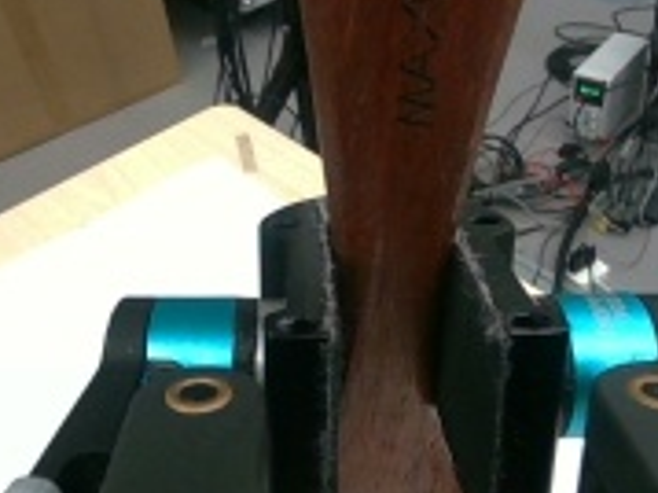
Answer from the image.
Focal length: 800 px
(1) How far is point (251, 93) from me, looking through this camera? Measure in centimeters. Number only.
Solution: 176.6
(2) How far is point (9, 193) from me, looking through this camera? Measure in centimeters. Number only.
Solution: 187.8
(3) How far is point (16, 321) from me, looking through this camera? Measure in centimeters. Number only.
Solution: 57.8
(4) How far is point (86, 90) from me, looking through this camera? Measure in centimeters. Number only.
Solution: 203.0
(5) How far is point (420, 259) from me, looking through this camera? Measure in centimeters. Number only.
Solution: 9.0
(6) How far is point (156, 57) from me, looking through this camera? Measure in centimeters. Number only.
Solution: 209.6
